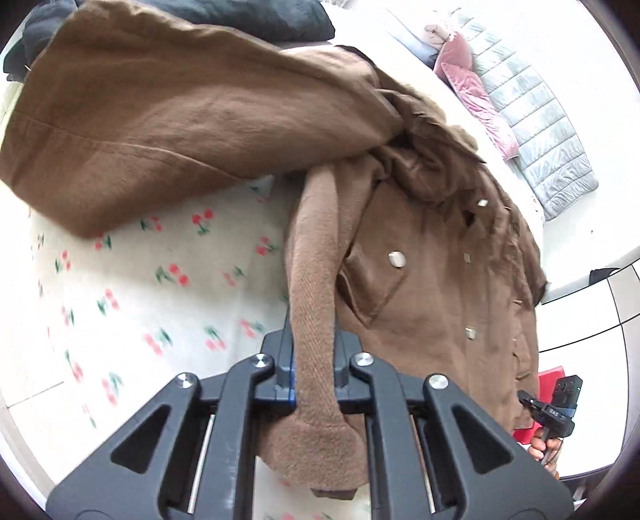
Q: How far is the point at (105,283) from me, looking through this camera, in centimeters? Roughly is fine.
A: about 9 centimeters
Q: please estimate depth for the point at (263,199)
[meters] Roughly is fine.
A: about 0.16 meters
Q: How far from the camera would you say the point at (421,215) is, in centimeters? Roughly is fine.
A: about 23 centimeters
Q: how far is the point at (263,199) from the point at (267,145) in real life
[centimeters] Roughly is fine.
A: about 5 centimeters
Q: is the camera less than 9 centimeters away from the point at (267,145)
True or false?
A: false
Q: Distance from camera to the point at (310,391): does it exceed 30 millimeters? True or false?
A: true
